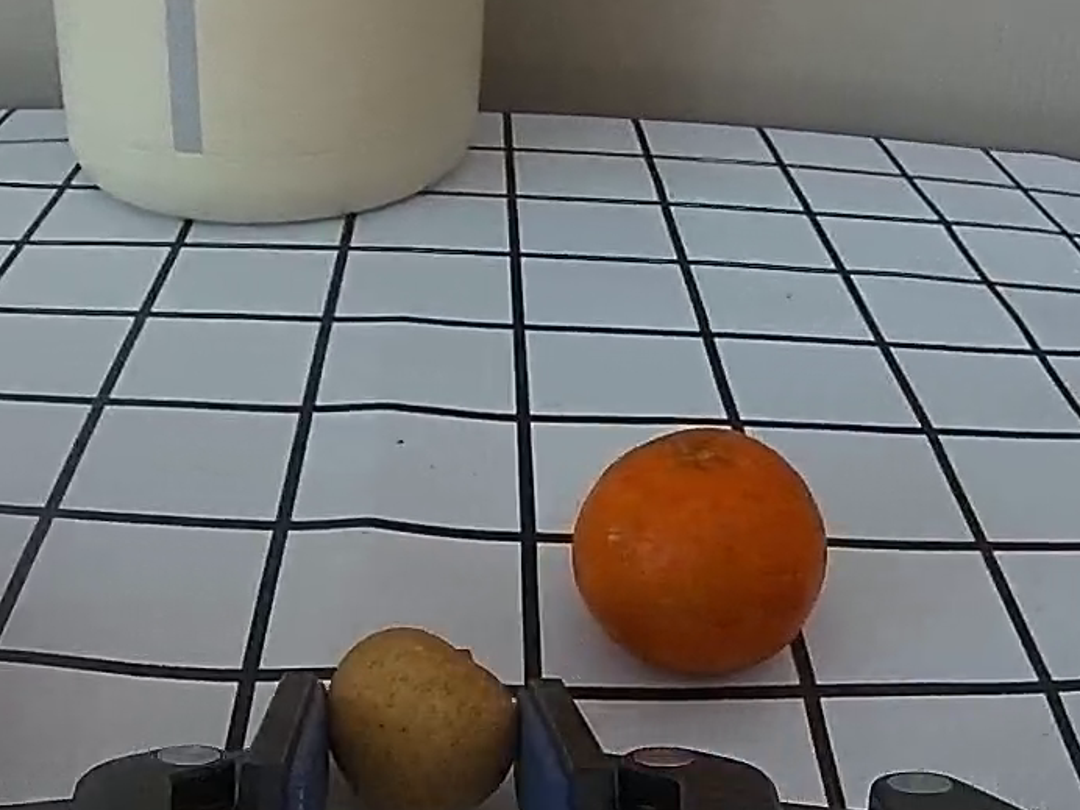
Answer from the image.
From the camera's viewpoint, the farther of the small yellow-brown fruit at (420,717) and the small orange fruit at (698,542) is the small orange fruit.
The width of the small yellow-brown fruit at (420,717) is 1 inch.
